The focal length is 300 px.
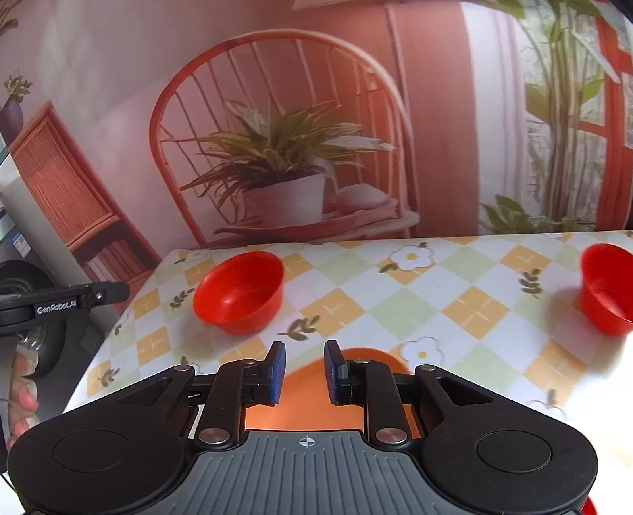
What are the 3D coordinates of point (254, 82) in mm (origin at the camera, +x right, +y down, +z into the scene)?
(-86, -251, 371)

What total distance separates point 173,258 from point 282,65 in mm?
413

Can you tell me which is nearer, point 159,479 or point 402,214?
point 159,479

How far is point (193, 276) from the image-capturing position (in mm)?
480

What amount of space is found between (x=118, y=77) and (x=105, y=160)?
16.6cm

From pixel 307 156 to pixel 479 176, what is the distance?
0.295 m

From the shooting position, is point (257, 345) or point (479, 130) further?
point (479, 130)

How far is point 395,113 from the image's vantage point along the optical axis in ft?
1.312

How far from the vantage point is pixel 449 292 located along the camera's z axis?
1.051ft

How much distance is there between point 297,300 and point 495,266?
256mm

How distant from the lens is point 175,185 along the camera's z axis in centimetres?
49.3

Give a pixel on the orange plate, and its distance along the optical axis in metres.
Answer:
(307, 395), 0.240 metres

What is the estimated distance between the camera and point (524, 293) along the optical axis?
0.930 ft

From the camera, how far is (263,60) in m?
0.347

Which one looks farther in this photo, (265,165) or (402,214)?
(402,214)

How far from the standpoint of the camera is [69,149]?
403 mm

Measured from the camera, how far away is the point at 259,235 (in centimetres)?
57.2

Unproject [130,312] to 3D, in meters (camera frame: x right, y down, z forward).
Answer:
(-0.324, 0.091, 0.448)

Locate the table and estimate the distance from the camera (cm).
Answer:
(458, 285), 32.3 cm
